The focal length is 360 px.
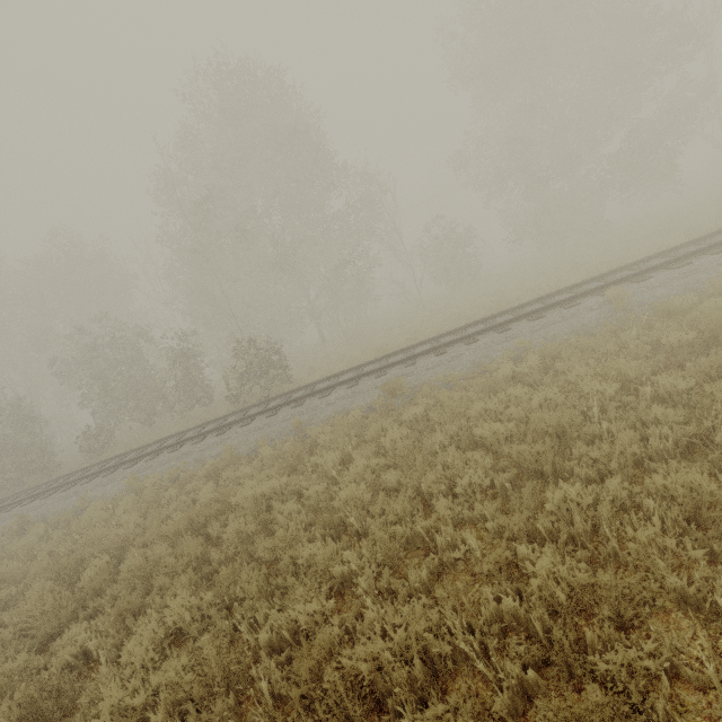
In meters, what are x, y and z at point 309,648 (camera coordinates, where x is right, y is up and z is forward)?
(-0.49, -2.74, 3.45)

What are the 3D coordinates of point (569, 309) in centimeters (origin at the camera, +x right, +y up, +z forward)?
(595, 147, 1033)

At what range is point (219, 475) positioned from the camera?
10070mm

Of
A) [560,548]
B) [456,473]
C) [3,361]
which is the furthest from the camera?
[3,361]

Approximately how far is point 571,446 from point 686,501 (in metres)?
1.90

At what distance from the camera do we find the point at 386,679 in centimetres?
309

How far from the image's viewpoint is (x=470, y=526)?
4.90 metres

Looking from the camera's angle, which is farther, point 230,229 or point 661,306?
point 230,229

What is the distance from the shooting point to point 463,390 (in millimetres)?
8352

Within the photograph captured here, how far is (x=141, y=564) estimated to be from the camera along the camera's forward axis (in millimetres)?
6172

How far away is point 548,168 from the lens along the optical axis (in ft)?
75.5

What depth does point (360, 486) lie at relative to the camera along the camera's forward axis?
5.81 meters

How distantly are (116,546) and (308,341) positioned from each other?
32630 mm

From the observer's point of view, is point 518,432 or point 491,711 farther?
point 518,432

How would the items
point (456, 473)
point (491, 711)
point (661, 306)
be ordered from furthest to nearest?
1. point (661, 306)
2. point (456, 473)
3. point (491, 711)

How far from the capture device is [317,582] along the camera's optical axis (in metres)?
4.75

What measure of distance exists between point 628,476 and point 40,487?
2191 centimetres

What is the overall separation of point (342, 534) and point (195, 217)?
64.7 ft

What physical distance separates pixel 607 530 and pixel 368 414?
21.9 feet

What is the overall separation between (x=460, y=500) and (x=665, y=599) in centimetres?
241

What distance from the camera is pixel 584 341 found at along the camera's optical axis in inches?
316

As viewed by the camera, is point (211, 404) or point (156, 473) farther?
point (211, 404)

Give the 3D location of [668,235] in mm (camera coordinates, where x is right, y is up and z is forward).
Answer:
(13705, 5608, 16094)
